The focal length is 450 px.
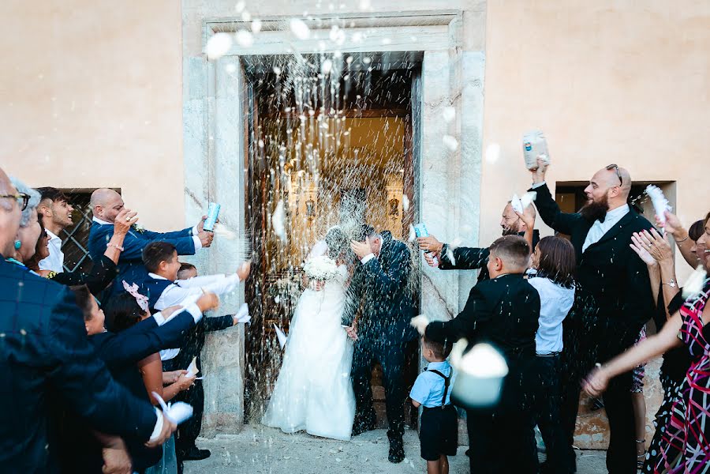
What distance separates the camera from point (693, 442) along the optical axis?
6.34ft

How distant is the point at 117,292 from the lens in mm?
3516

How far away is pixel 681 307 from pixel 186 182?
12.8 ft

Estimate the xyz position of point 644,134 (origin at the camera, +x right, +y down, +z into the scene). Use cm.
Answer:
(259, -91, 398)

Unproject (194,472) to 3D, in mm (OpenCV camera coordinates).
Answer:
(-1290, 1893, 3580)

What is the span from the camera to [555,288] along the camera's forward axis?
315 centimetres

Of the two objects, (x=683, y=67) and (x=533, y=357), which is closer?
(x=533, y=357)

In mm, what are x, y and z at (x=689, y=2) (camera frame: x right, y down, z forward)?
(2972, -2076, 3953)

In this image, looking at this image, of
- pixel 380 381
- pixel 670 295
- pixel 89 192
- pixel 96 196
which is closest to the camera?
pixel 670 295

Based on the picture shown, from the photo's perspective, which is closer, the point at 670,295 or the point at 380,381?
the point at 670,295

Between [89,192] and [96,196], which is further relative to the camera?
[89,192]

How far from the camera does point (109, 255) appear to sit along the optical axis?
10.5 feet

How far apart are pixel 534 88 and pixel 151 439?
156 inches

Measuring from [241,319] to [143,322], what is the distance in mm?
1432

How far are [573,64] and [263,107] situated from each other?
3.23 meters

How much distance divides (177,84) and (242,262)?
5.95 feet

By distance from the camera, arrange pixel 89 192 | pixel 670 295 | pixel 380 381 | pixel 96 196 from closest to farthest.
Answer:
1. pixel 670 295
2. pixel 96 196
3. pixel 89 192
4. pixel 380 381

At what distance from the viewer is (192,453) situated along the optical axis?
3783 mm

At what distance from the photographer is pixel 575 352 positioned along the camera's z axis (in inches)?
141

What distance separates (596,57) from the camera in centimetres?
400

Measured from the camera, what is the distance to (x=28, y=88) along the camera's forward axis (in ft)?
14.3

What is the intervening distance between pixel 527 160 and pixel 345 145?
23.7ft

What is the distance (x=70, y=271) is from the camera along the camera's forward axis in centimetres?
456
